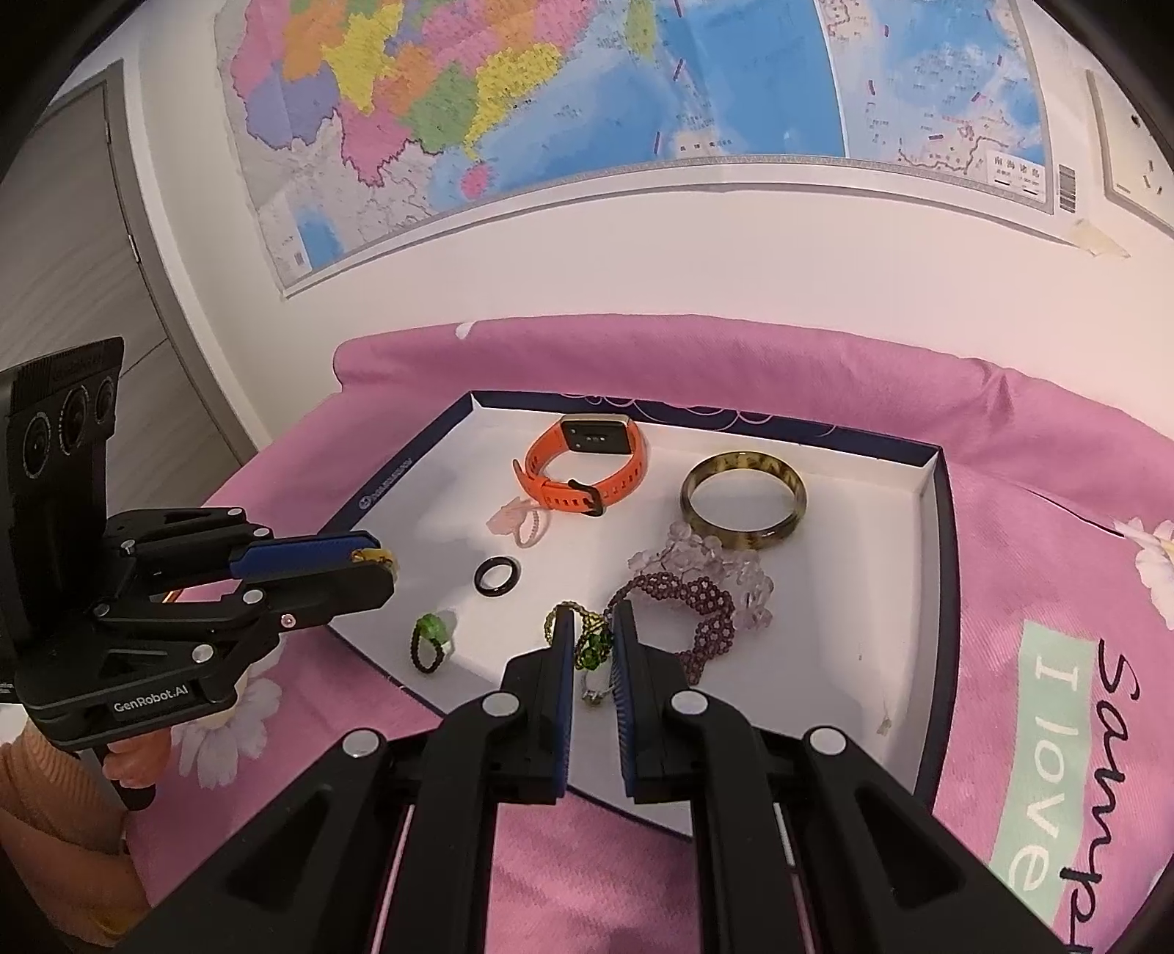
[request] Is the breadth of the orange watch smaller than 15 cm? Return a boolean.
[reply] true
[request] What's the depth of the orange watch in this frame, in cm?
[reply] 25.9 cm
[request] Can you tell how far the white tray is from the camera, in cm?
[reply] 14.4 cm
